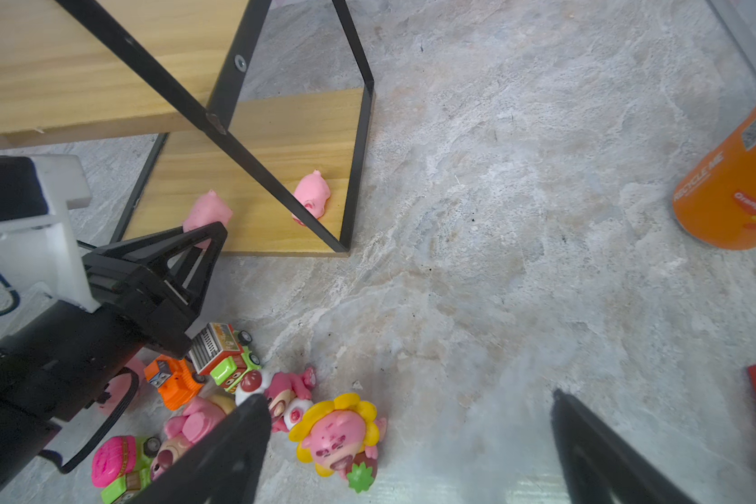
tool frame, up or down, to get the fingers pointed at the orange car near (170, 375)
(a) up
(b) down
(b) down
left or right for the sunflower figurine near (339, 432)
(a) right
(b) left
(b) left
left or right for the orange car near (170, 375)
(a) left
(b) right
(a) left
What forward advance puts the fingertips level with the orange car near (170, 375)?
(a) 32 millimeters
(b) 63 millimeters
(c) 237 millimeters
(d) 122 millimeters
(d) 122 millimeters
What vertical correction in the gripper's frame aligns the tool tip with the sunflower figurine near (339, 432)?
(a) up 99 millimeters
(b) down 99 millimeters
(b) down 99 millimeters
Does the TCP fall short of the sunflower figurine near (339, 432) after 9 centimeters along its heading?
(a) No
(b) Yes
(a) No
